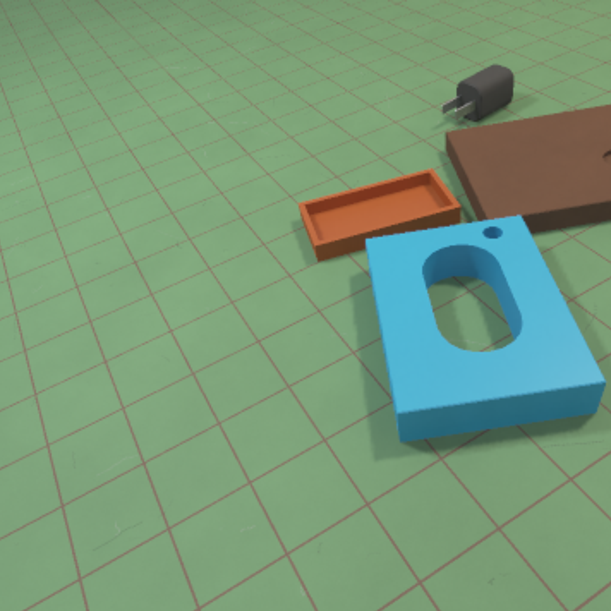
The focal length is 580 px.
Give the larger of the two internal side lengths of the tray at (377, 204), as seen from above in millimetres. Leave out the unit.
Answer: 78
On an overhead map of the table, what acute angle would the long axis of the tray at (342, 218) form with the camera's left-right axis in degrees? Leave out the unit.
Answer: 13
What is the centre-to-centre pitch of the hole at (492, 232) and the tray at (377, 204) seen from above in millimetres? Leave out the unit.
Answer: 74
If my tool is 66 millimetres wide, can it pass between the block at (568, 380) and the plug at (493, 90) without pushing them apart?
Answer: yes
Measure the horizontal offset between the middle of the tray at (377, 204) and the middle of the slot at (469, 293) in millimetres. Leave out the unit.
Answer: 97
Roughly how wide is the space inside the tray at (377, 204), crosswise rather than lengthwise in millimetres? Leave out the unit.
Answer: 37
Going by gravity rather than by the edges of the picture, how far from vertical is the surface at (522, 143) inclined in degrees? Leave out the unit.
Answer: 90
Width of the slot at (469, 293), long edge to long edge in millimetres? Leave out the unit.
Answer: 36
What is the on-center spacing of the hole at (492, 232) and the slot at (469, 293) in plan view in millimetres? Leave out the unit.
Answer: 45
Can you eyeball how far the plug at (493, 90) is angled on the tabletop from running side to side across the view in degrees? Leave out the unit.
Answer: 36
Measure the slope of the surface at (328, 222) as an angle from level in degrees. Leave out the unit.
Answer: 0
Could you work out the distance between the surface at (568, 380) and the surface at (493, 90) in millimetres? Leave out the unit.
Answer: 248
